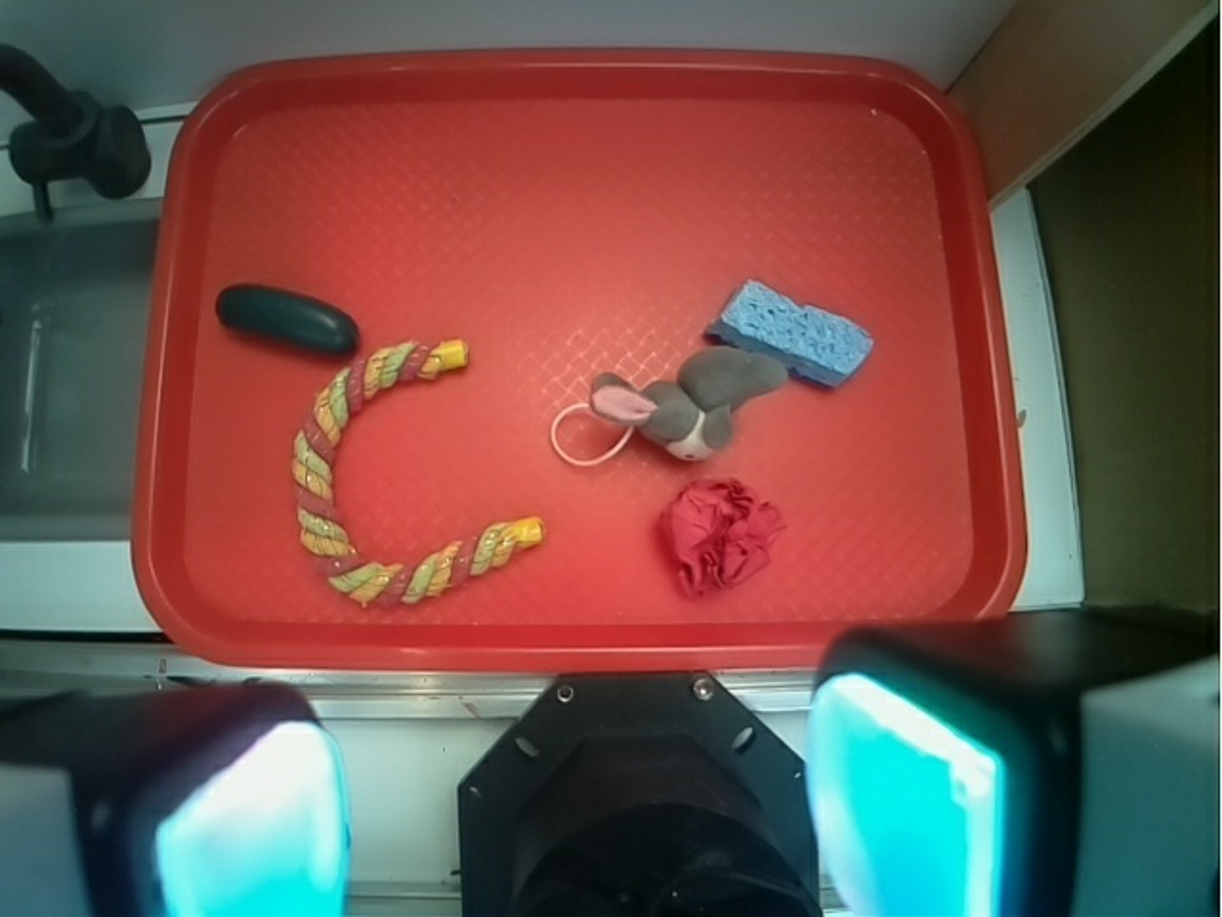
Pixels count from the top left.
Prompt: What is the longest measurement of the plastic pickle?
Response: About 7.1 centimeters.

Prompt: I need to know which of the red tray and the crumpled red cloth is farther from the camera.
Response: The red tray.

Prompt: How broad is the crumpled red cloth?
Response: About 4.7 centimeters.

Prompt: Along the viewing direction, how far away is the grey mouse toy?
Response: About 25.6 centimeters.

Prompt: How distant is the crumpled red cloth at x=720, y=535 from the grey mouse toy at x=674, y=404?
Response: About 5.7 centimeters.

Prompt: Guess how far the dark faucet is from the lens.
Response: About 29.3 centimeters.

